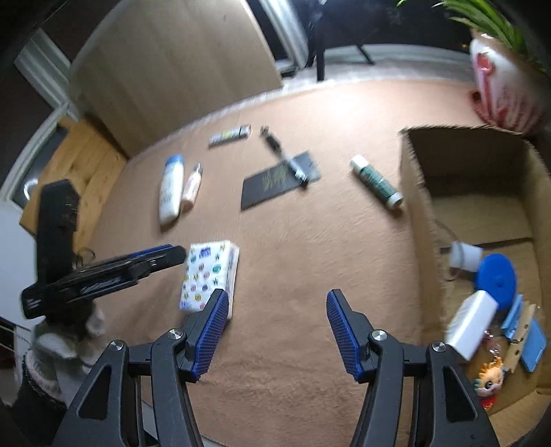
Which one's nearer, the spot at pixel (289, 346) or the spot at pixel (206, 356)? The spot at pixel (206, 356).
Is the spot at pixel (207, 280) more than 80 millimetres from where the picture was taken? Answer yes or no. Yes.
Is the spot at pixel (435, 191) farther from the camera than the spot at pixel (265, 101)? Answer yes or no. No.
What's the depth of the spot at pixel (261, 420) in this frame (millimetres)? Approximately 140 millimetres.
From the camera, how far is the spot at pixel (239, 361) (millimetres)? Approximately 174 millimetres.
Quick check: how far is the spot at pixel (265, 101) from the spot at pixel (207, 280) (millimetres)? Approximately 358 millimetres.
Could you tell me how far apart the spot at pixel (239, 361) and the spot at pixel (261, 420) really are (millimetres)? Approximately 63 millimetres.
